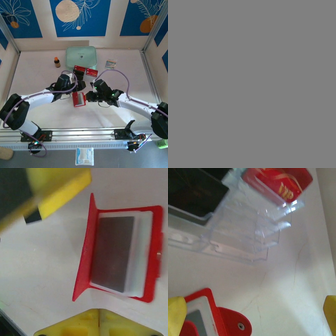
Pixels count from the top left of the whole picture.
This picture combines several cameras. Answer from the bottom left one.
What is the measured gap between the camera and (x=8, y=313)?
1.227ft

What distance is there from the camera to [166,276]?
0.557 ft

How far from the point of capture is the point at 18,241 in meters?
0.363

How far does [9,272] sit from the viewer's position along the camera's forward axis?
379 millimetres

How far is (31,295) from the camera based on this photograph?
1.057 ft

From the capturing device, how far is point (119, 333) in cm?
7.1

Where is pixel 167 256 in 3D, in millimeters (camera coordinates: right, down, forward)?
(89, 4, 171)

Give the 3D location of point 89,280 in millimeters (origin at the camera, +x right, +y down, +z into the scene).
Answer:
(7, 37, 219)

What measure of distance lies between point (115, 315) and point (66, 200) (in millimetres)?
120

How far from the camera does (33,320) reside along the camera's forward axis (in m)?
0.314

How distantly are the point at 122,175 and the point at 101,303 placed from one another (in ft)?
0.558

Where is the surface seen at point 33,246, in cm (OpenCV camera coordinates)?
(-9.7, -1.0, 32.9)

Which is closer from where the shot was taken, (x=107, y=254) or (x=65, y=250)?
(x=107, y=254)

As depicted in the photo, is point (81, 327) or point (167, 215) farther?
point (167, 215)

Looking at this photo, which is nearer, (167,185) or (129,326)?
(129,326)

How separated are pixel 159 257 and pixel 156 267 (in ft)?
0.038

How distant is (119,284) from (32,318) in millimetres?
209

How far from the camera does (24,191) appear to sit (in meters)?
0.045

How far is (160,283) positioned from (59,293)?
16.3 centimetres

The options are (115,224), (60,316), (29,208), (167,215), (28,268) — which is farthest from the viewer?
(28,268)

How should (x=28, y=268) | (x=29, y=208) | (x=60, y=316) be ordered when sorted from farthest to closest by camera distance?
(x=28, y=268) → (x=60, y=316) → (x=29, y=208)

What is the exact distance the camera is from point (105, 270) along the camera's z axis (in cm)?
20.2

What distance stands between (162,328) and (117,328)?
0.426ft
